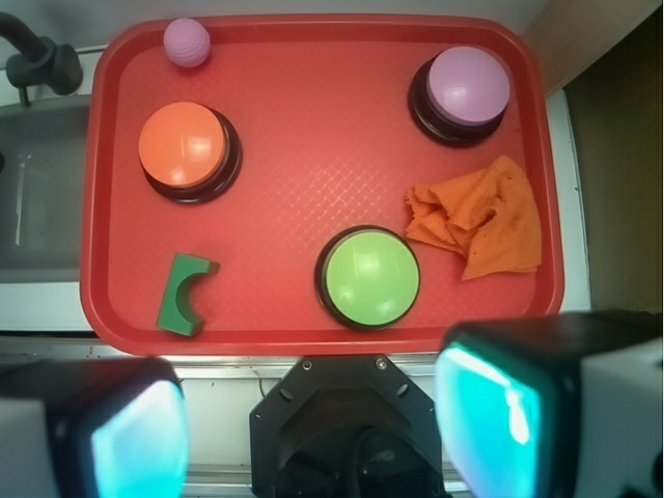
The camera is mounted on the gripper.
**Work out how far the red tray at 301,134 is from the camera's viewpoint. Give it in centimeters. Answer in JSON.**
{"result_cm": 29.9}

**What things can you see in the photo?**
There is a tray, three round buttons, a ball, a cloth, a green arch-shaped block, part of a sink with a tap, and parts of the gripper.

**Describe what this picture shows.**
A red tray seen from above holds three round push buttons, a small ball, a crumpled orange cloth and a green block with a curved cutout, with the gripper's blurry fingers at the bottom edge.

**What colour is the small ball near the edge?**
The ball is purple.

